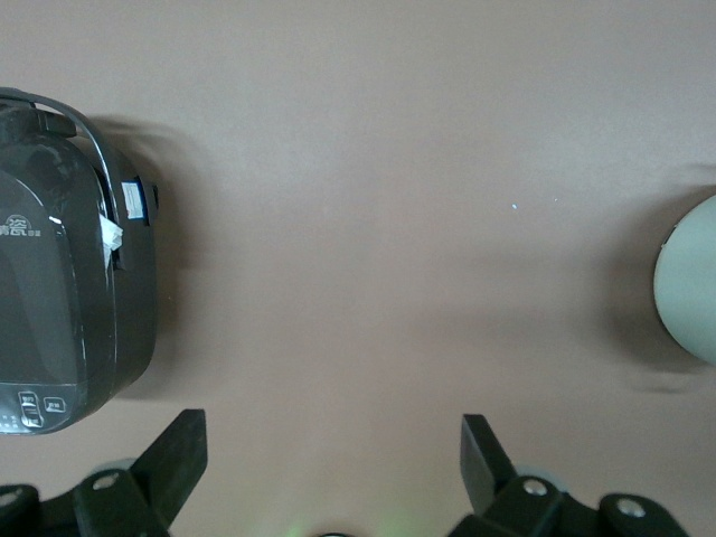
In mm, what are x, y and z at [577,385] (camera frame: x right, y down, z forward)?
(318, 165, 633)

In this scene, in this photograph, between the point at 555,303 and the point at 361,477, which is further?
the point at 361,477

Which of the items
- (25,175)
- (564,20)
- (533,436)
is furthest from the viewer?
(533,436)

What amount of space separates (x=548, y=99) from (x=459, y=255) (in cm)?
23.6

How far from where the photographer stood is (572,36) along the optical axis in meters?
0.553

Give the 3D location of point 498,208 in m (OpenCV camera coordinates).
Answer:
(0.188, -0.089, 0.595)

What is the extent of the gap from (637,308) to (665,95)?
285 millimetres

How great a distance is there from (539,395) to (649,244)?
0.262m

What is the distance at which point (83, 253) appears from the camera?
45.2 cm

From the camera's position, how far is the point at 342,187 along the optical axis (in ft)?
1.968

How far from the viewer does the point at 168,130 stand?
598 millimetres

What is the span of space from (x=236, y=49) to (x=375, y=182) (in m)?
0.256

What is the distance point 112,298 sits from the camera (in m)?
0.487

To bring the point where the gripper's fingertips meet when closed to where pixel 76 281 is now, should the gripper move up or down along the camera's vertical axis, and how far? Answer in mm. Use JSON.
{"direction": "up", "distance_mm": 54}

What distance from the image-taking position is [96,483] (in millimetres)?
103

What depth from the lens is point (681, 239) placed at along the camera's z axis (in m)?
0.540

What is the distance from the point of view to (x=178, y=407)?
672mm

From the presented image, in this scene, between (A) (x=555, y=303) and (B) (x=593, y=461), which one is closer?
(A) (x=555, y=303)

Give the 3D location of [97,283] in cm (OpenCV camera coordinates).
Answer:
(-28.7, 1.1, 46.8)

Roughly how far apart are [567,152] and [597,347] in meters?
0.280

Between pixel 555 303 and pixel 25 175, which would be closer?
pixel 25 175

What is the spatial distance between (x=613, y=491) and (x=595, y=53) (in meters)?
0.634

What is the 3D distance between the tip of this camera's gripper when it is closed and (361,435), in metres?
0.535

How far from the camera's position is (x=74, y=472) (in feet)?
2.304

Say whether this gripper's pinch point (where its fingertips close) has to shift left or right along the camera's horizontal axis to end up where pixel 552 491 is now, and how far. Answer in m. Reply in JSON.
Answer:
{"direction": "right", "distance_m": 0.056}

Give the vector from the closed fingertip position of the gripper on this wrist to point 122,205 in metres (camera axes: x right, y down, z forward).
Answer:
(-0.261, -0.140, 0.325)

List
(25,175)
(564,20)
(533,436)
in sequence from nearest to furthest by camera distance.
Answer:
1. (25,175)
2. (564,20)
3. (533,436)
